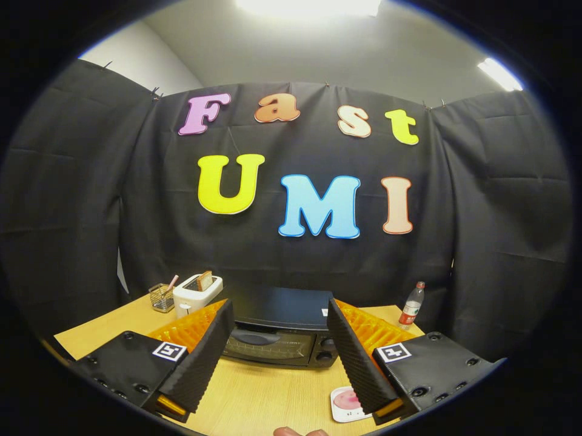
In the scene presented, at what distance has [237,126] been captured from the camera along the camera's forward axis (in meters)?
0.810

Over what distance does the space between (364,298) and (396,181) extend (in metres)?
0.639

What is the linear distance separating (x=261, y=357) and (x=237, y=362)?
0.250ft

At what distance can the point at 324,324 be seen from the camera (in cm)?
34.4

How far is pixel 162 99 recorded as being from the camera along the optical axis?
799 millimetres

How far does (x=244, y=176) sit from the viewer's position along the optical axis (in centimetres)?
79.9

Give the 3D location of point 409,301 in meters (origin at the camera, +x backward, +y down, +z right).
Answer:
(-0.519, 0.329, 0.412)

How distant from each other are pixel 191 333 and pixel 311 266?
0.743 m

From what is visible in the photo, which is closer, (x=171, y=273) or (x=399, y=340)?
(x=399, y=340)

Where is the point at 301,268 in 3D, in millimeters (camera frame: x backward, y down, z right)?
(-788, 241, 45)

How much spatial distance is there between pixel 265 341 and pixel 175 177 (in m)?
0.856

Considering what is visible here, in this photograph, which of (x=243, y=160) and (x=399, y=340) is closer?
(x=399, y=340)

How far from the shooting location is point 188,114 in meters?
0.803

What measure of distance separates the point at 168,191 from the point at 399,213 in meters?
1.083

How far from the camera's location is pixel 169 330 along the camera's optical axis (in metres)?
0.075

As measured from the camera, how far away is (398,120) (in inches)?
32.53

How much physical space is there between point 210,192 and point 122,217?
0.608m

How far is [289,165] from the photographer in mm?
806

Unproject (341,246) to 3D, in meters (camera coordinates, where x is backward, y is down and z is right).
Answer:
(-0.792, 0.135, 0.212)

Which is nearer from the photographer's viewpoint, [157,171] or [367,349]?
[367,349]

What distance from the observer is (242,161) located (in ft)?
2.629
